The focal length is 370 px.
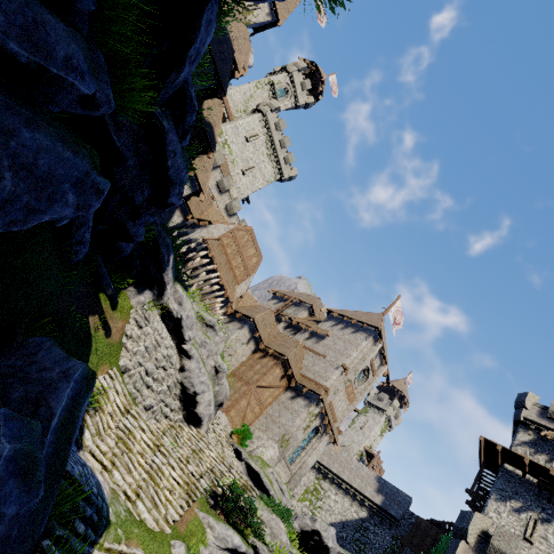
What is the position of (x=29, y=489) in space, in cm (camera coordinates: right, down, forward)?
(-288, 248, 465)

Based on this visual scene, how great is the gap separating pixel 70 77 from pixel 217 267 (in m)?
23.0

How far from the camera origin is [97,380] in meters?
13.1

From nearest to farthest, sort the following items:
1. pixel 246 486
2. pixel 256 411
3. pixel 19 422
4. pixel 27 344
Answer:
pixel 19 422 < pixel 27 344 < pixel 246 486 < pixel 256 411

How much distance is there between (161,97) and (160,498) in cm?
1174

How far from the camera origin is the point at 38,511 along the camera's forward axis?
5.71 meters

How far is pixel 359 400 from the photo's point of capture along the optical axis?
3443cm

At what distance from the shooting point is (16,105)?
4971 millimetres

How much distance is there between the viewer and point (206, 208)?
30836 millimetres

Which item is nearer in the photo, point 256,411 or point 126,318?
point 126,318

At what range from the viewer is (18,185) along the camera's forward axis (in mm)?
5237

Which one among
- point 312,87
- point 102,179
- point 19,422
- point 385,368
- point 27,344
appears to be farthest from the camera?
point 312,87

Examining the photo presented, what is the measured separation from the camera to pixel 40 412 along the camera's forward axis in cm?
643

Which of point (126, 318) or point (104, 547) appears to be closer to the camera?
point (104, 547)

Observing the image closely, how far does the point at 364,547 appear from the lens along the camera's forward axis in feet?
115

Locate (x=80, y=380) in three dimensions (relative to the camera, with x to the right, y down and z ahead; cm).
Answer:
(-354, 188, 708)

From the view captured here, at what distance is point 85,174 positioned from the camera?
625cm

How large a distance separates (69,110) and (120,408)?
35.1 feet

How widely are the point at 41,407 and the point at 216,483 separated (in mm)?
11906

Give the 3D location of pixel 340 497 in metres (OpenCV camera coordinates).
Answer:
(7.02, 23.56, 39.43)

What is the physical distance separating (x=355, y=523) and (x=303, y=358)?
18.1 meters

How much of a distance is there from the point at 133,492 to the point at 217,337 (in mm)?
8859
